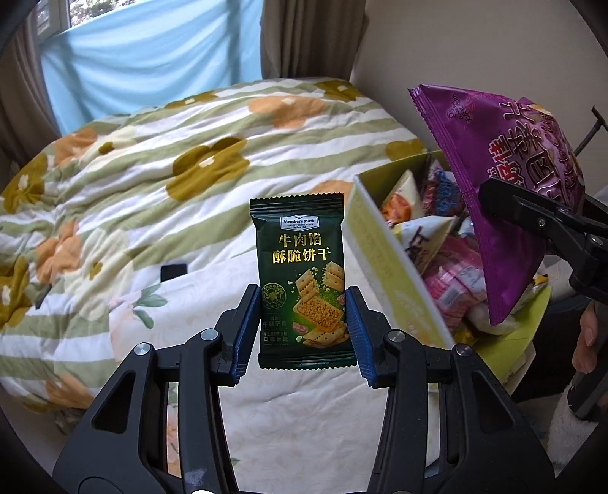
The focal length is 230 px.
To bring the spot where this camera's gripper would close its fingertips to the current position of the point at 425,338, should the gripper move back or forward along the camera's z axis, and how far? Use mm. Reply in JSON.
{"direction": "forward", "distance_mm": 90}

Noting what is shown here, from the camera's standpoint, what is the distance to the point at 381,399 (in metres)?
0.24

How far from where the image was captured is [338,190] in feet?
2.19

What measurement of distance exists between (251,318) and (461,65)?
106.5 cm

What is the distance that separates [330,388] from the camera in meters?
0.25

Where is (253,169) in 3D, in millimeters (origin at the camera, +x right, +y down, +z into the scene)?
(-144, -180, 650)

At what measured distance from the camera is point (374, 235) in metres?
0.27

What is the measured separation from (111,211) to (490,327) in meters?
0.92

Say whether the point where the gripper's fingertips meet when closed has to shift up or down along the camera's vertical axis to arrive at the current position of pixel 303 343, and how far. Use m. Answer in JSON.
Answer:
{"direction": "down", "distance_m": 0.021}

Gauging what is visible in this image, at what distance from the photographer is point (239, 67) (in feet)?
3.52

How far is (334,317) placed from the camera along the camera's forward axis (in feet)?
0.36

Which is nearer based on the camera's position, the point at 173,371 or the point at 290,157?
the point at 173,371

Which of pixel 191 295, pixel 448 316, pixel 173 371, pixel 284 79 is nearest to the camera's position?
pixel 173 371

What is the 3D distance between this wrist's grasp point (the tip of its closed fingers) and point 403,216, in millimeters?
177

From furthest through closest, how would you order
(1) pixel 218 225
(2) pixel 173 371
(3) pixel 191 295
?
(1) pixel 218 225, (3) pixel 191 295, (2) pixel 173 371

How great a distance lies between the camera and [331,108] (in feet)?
2.79

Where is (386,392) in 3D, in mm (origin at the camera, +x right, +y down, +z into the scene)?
(112, 216, 246)

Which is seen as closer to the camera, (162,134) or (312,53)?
(162,134)

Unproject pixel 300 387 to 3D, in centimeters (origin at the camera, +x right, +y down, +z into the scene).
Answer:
(-0.3, 19.5, 24.5)

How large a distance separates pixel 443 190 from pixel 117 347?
527 millimetres

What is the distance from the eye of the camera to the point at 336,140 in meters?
0.79

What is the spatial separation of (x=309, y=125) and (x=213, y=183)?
42.6cm

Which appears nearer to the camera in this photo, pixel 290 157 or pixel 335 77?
pixel 290 157

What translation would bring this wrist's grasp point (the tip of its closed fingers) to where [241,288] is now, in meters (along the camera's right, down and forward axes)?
(-0.084, 0.044, 0.178)

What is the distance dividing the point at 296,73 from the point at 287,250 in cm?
135.3

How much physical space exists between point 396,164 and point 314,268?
238 mm

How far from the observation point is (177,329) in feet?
0.86
